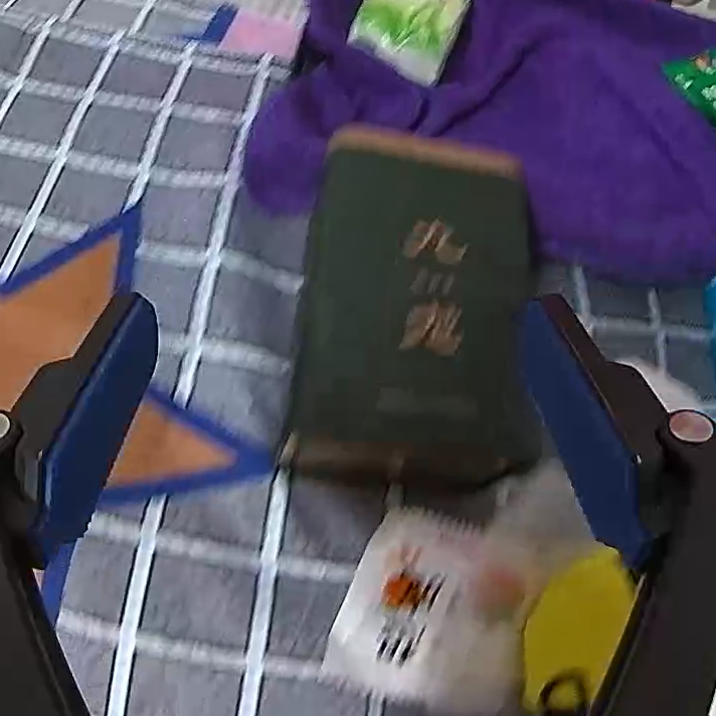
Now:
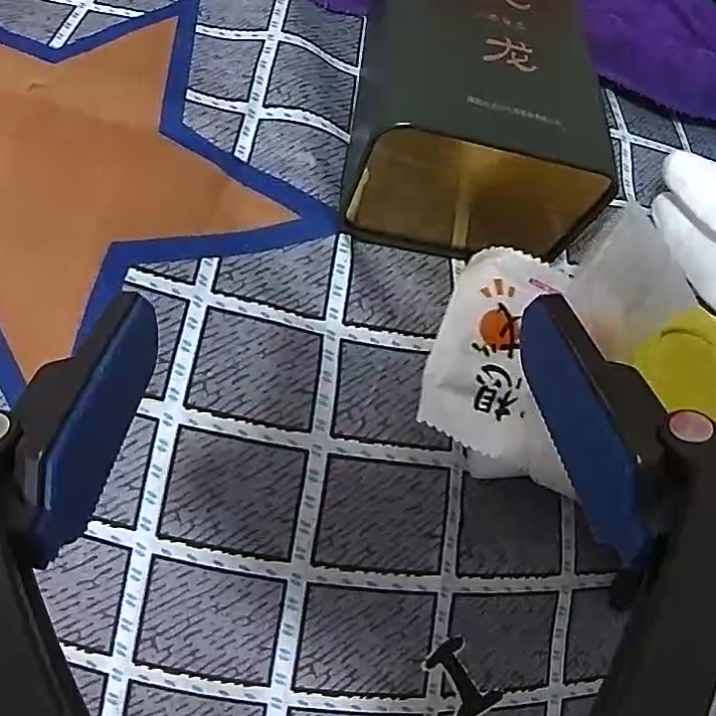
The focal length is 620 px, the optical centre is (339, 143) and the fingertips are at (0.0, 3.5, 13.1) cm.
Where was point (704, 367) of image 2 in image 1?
[603, 604]
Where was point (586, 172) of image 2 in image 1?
[497, 455]
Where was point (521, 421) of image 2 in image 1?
[421, 665]
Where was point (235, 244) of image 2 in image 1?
[179, 485]
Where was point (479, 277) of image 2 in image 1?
[390, 543]
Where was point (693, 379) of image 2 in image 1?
[592, 616]
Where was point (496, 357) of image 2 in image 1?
[400, 612]
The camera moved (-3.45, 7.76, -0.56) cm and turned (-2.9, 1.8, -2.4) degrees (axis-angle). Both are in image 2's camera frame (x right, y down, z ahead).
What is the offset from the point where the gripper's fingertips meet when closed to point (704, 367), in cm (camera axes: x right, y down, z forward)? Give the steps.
Same point in image 1: (603, 604)
Lens distortion: too large to triangulate
Depth ~ 14.8 cm
Right of the camera ~ 10.6 cm
Down from the camera ~ 6.5 cm
Offset = (right, down, depth) - fingertips = (10.6, 6.5, 14.8) - (0.0, 3.5, 13.1) = (10.6, 3.0, 1.7) cm
Is that point where the fingertips would close? no
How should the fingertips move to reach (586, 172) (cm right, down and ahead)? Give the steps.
Same point in image 1: (497, 455)
Lens distortion: too large to triangulate
Depth ~ 17.4 cm
Right of the camera ~ 7.4 cm
Down from the camera ~ 0.9 cm
Offset = (right, down, depth) - fingertips = (7.4, 0.9, 17.4) - (0.0, 3.5, 13.1) = (7.4, -2.6, 4.3) cm
Is that point where the fingertips would close? no
